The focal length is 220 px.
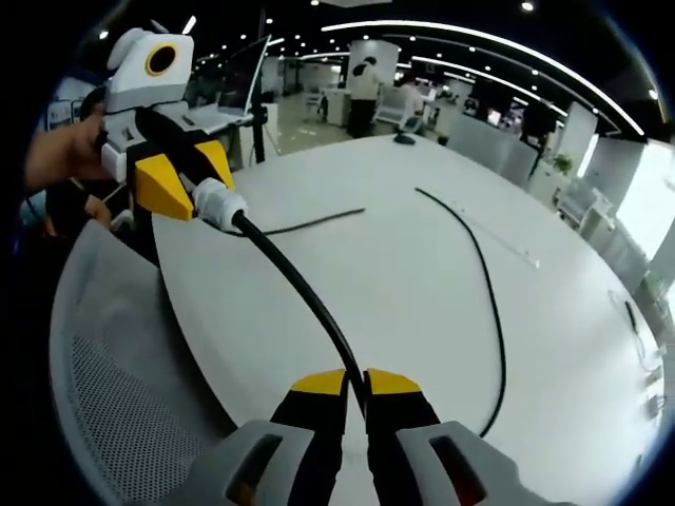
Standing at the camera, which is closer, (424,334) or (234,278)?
(424,334)

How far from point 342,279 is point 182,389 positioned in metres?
0.26

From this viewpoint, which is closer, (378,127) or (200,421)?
(200,421)

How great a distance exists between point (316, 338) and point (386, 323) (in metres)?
0.09

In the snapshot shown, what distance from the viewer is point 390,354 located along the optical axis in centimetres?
24.5

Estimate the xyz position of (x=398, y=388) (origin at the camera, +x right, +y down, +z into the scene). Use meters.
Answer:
(0.021, 0.053, 0.081)

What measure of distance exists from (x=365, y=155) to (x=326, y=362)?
2.137ft

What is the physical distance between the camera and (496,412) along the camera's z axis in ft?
0.61

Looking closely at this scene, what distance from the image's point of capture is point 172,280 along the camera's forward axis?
27.5 cm

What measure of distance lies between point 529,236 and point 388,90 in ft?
9.21

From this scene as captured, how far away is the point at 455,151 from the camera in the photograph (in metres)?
0.94

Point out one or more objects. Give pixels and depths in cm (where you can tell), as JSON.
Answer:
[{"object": "cable", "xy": [296, 276]}, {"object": "gland", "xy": [216, 202], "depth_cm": 9.1}]

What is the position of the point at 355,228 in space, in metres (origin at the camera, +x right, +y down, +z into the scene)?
(0.015, -0.061, 0.400)

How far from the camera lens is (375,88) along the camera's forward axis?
8.458ft

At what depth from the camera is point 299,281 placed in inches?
4.15

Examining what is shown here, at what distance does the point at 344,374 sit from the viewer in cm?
9.7

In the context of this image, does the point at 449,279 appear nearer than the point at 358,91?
Yes

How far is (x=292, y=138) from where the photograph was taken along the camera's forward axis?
3.03 meters
